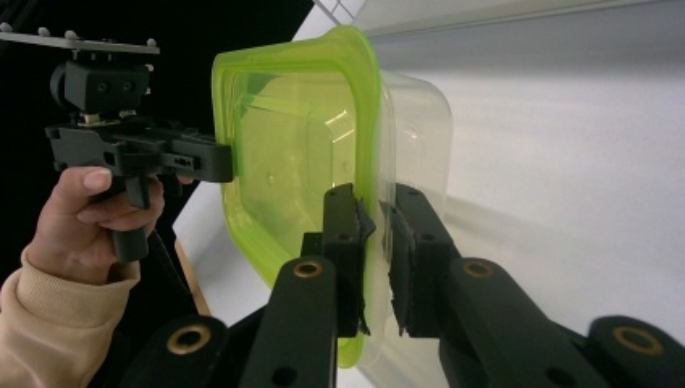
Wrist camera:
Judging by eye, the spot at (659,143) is 5 in from the camera.
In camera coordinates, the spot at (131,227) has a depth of 11 in.
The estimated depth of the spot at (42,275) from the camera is 11 in.
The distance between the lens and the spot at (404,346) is 7 in.
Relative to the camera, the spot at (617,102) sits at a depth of 6 in.
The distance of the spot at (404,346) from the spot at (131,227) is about 9 in.
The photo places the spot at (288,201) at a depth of 8 in.
